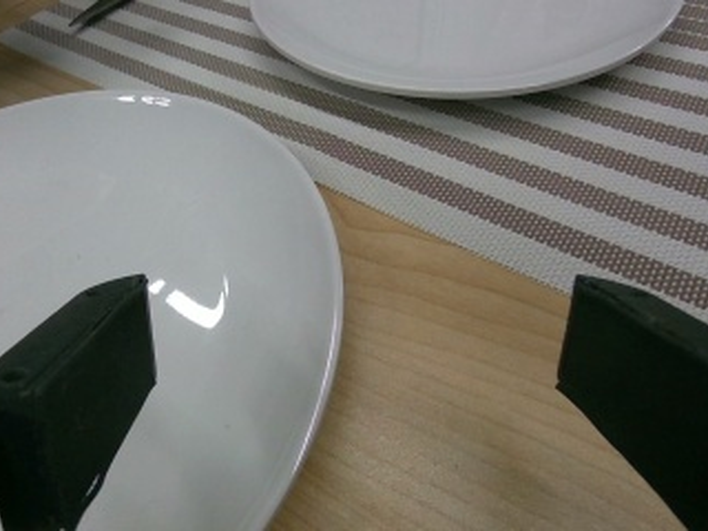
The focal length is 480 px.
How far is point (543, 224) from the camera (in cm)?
16.3
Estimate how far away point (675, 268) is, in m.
0.148
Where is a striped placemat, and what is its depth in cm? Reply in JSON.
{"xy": [607, 178], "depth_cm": 17.2}
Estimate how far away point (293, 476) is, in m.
0.105
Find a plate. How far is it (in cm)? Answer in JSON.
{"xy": [432, 49], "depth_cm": 22.1}
